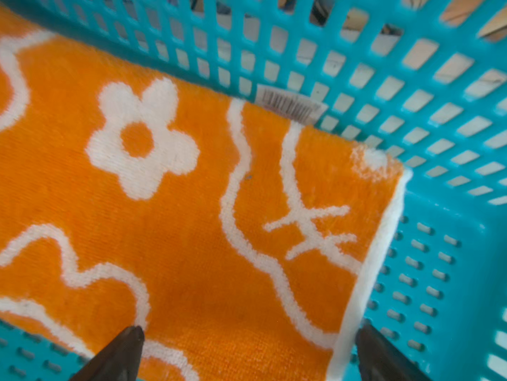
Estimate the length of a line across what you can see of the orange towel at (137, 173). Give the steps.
Physical size ~ 12.2 cm
Endpoints: (70, 348), (174, 79)
Apparent size = sqrt((174 - 70)**2 + (348 - 79)**2) = 288 px
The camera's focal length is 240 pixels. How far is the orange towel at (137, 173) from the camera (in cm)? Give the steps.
Depth = focal length * physical size / apparent size = 240 * 12.2 / 288 = 10.2 cm
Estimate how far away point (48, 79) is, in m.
0.106
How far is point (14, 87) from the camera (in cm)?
10.5
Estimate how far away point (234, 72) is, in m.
0.106
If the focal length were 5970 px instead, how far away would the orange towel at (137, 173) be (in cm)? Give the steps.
Depth = focal length * physical size / apparent size = 5970 * 12.2 / 288 = 252.9 cm
